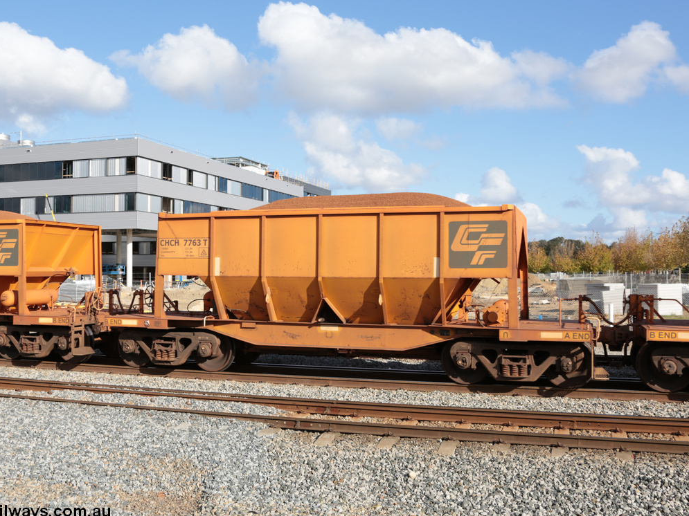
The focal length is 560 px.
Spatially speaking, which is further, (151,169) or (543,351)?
(151,169)

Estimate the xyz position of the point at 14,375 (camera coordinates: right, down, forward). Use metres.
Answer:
(-7.12, 2.55, 11.73)

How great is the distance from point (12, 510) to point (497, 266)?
7.92 metres

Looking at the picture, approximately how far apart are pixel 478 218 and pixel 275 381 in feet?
16.3

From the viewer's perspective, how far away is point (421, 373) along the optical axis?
11.7 meters

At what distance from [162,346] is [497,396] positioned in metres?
6.69

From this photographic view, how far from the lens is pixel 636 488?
19.9ft

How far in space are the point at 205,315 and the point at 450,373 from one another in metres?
5.18

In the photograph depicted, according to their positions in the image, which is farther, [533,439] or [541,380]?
[541,380]

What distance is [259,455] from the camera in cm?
695

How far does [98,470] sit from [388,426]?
3744 mm

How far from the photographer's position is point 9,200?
4757 centimetres

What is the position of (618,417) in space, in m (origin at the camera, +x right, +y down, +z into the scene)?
(3.81, 2.23, 7.99)

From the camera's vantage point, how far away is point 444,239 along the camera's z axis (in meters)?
10.1

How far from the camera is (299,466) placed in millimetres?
6624

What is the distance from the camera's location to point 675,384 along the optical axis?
9.81 metres

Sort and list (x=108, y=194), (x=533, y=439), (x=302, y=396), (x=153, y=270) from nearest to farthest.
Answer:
(x=533, y=439) → (x=302, y=396) → (x=108, y=194) → (x=153, y=270)

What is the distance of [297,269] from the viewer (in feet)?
35.5

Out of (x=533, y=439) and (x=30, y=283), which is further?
(x=30, y=283)

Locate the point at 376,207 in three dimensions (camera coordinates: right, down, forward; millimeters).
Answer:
(589, -941, 10531)

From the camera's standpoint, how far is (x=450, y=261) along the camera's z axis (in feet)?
33.3

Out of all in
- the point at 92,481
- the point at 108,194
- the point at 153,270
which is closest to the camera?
the point at 92,481

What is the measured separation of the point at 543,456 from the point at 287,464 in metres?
3.18
